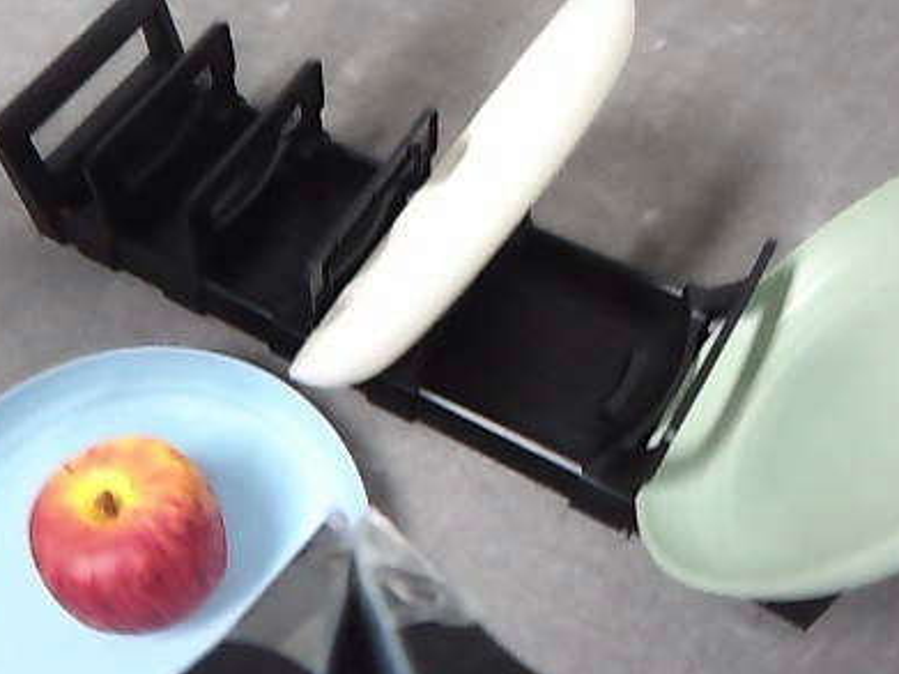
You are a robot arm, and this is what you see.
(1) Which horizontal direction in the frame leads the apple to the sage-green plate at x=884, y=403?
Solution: right
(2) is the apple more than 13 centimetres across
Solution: No
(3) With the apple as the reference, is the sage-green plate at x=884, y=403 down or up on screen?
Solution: up
